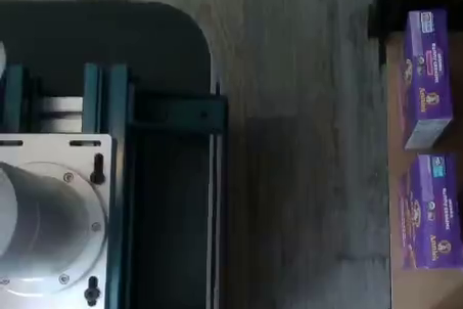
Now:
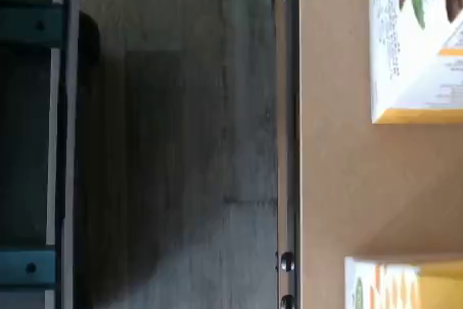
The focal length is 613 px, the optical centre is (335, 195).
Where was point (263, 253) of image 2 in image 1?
[374, 308]
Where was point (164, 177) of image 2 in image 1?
[280, 235]
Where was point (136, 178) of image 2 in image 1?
[255, 236]
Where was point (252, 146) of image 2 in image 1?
[362, 205]
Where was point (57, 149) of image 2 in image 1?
[213, 224]
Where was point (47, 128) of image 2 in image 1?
[206, 205]
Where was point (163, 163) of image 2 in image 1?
[279, 221]
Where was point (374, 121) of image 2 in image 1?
out of view
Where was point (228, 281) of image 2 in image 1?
out of view
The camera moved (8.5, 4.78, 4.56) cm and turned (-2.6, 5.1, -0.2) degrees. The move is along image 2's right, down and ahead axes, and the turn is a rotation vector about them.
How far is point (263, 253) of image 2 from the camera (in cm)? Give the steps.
Same point in image 1: (374, 308)
Lens distortion: small
With the camera's turn undone = (374, 308) rotated by (2.6, -5.1, 0.2) degrees = (319, 279)
Parallax in x = 319 - 263 = 56 px
Pixels from centre = 319 - 335 = -16 px
Depth = (focal length * move right - pixels from centre * move ahead) / parallax = (613 * 8.5 - (-16) * 4.56) / 56 = (5210.5 - (-72.96)) / 56 = 5283.46 / 56 = 94.3 cm
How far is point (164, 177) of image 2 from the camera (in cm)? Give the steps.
Same point in image 1: (280, 235)
Lens distortion: small
With the camera's turn undone = (280, 235) rotated by (2.6, -5.1, 0.2) degrees = (224, 207)
Parallax in x = 224 - 164 = 60 px
Pixels from centre = 224 - 335 = -111 px
Depth = (focal length * move right - pixels from centre * move ahead) / parallax = (613 * 8.5 - (-111) * 4.56) / 60 = (5210.5 - (-506.16)) / 60 = 5716.66 / 60 = 95.3 cm
